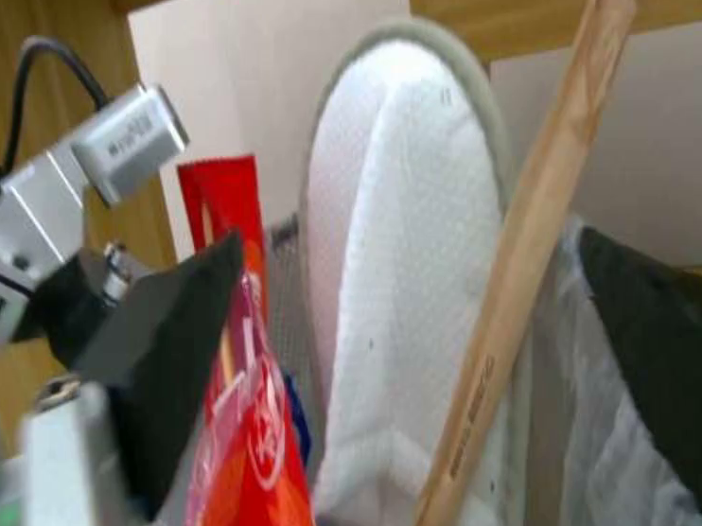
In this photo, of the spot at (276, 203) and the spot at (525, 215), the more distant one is the spot at (276, 203).
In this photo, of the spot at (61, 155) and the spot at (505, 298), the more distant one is the spot at (61, 155).
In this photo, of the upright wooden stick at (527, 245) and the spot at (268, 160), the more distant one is the spot at (268, 160).
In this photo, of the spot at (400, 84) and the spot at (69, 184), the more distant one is the spot at (69, 184).
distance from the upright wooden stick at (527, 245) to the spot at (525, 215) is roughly 0.2 inches
